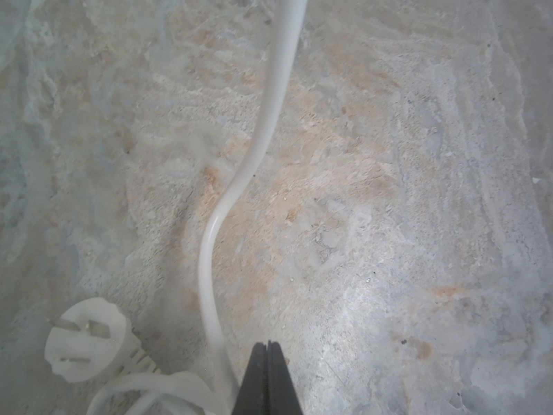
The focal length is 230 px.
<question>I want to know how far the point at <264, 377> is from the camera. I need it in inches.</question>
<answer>Close to 2.8 in.</answer>
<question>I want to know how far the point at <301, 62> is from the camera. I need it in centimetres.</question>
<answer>The depth is 19.0 cm.</answer>
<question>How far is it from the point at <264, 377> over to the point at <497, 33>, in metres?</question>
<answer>About 0.335 m apart.</answer>
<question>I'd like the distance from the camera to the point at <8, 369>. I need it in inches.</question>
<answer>About 4.5 in from the camera.</answer>
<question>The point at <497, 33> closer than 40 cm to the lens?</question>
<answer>Yes.</answer>
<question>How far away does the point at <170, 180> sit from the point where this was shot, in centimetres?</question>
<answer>Roughly 15.1 cm.</answer>
